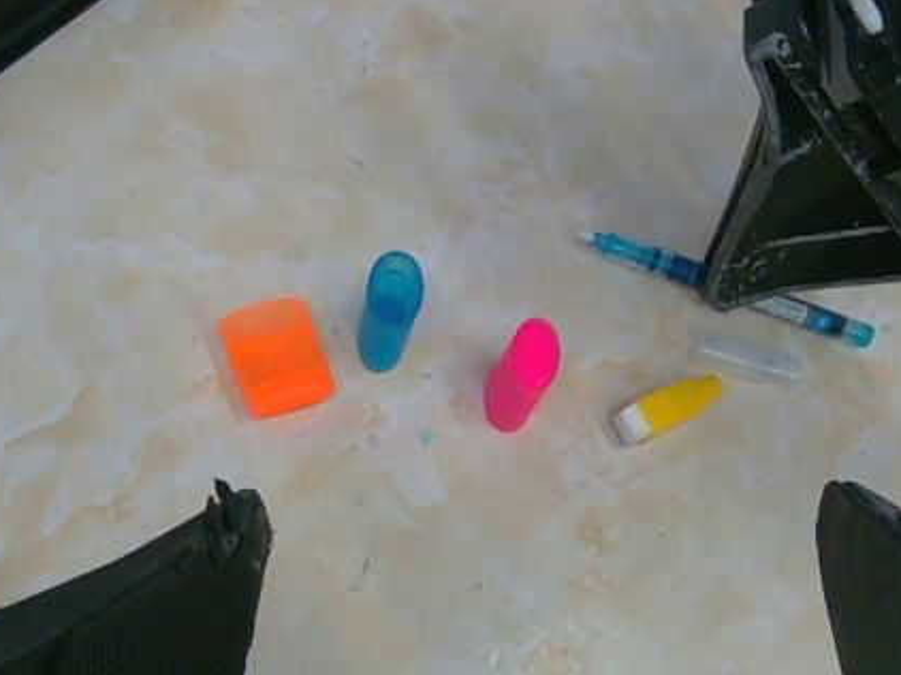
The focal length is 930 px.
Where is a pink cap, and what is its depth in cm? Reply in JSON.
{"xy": [524, 374], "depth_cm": 27.3}
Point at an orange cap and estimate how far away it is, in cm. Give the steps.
Location: (265, 332)
Edges: (259, 304), (294, 412)
Span in pixels = sqrt((294 - 259)^2 + (412 - 304)^2) = 114 px
Physical span ≈ 3.4 cm
Depth = focal length * physical span / span in pixels = 930 * 3.4 / 114 = 27.7 cm
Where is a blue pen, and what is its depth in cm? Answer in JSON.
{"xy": [618, 248], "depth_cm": 33.6}
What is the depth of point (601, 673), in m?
0.273
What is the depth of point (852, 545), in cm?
13.1
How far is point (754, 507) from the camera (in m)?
0.314
